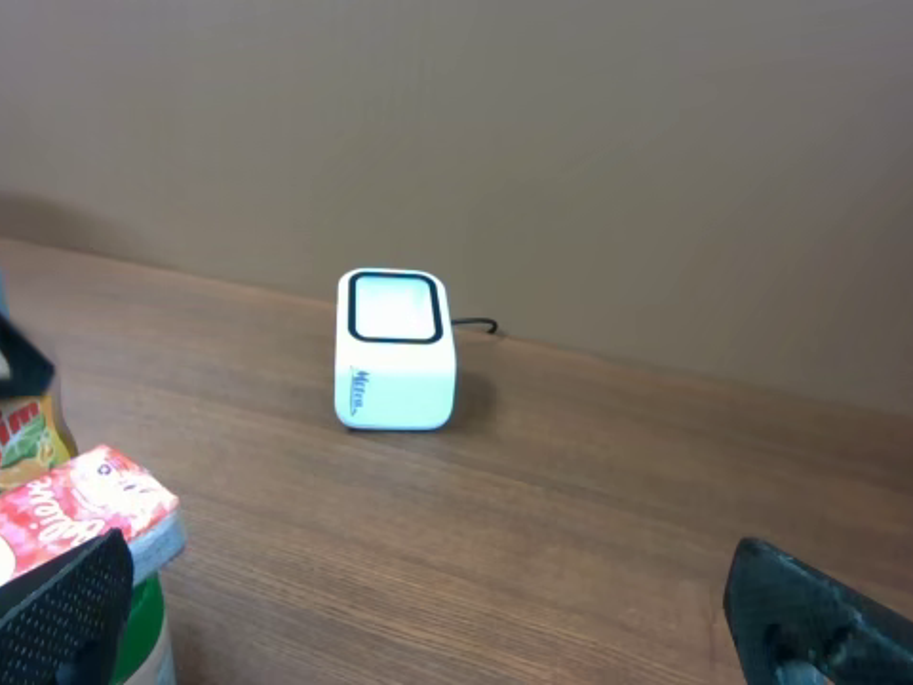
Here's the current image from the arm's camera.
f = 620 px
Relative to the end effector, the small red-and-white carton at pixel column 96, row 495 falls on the left.
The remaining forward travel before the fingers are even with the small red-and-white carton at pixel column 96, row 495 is 0.10 m.
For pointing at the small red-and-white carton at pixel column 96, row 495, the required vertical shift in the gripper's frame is down.
